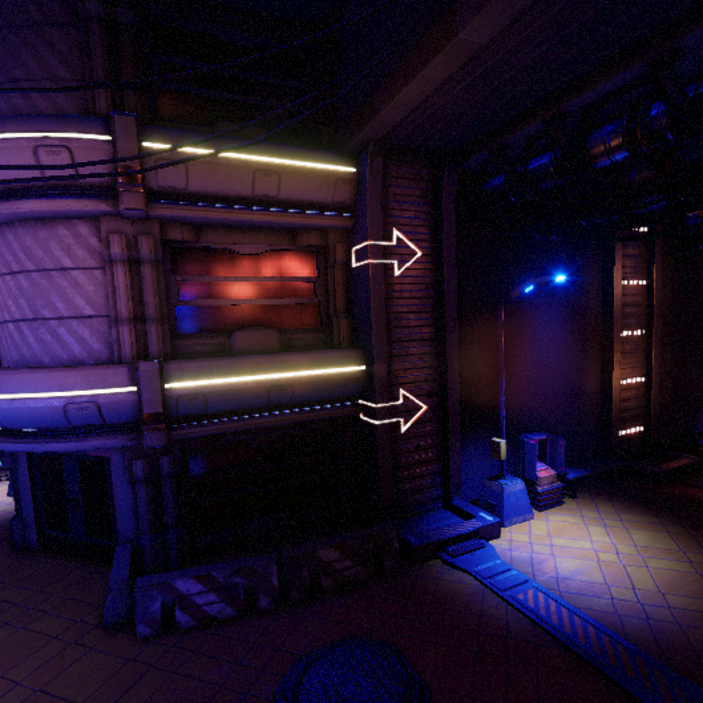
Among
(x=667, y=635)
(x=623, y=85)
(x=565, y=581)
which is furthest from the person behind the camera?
(x=565, y=581)

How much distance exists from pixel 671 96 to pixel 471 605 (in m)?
9.21

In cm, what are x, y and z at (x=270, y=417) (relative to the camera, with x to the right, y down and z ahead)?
(-188, 157, 987)

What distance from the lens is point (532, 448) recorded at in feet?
37.0

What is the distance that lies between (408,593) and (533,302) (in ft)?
29.1

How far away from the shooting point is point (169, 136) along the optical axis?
8629 millimetres

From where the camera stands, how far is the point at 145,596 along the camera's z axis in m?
7.38

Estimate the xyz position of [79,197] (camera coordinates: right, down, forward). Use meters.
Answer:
(-5.18, -2.91, 8.31)

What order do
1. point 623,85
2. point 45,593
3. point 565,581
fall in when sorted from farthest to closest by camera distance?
point 45,593 → point 565,581 → point 623,85

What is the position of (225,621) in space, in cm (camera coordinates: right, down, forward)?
(-230, 494, 756)

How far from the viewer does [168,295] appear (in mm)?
9642

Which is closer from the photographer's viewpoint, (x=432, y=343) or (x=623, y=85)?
(x=623, y=85)

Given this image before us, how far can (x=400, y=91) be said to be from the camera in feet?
25.2

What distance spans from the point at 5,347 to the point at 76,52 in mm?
6325

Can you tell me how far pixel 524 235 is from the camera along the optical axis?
12.0 m

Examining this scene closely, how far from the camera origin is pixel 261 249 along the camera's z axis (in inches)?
412

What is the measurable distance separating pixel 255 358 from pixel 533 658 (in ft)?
24.6

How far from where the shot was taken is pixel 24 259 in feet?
29.5

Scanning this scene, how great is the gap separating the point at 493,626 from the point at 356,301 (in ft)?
24.2

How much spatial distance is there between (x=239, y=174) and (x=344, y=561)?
8.33 metres

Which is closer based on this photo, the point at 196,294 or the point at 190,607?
the point at 190,607

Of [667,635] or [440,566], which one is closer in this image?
[667,635]

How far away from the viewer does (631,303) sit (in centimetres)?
1437
